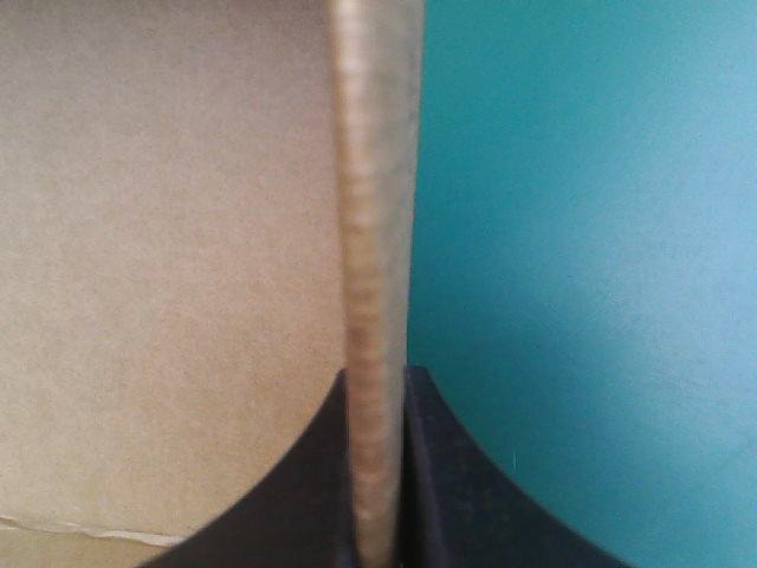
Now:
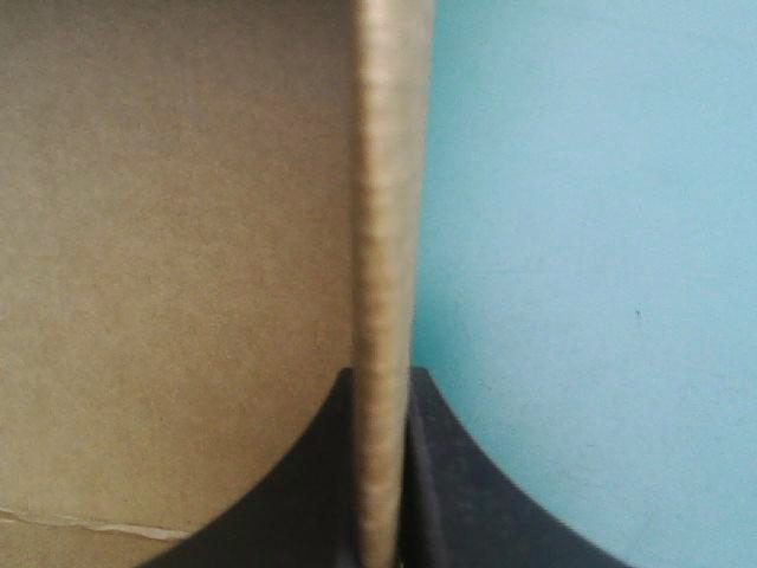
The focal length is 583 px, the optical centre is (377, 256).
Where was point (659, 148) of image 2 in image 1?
out of view
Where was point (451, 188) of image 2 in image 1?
[586, 97]
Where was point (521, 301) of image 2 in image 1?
[639, 208]
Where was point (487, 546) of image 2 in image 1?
on the gripper
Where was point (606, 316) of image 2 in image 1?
[731, 228]
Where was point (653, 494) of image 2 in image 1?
[748, 405]
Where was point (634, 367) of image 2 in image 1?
[753, 281]
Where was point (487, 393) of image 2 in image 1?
[589, 292]
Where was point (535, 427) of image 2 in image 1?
[632, 328]
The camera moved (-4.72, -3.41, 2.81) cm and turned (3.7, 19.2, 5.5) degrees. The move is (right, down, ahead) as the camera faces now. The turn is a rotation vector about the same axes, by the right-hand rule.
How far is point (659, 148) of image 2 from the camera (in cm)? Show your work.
In image 1: out of view, so can't triangulate
Depth by eye ≈ 30.9 cm
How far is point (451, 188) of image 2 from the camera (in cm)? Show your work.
In image 1: (586, 97)
Lens distortion: small
With the camera's turn undone = (586, 97) rotated by (-3.7, -19.2, -5.5) degrees = (368, 136)
Shift in x = 368 - 451 = -83 px
Pixels from centre = 368 - 377 = -9 px
Depth = (focal length · move right - pixels from centre · move ahead) / shift = (583 · (-4.72) - (-9) · 2.81) / (-83) = (-2751.76 - (-25.29)) / (-83) = -2726.47 / (-83) = 32.8 cm
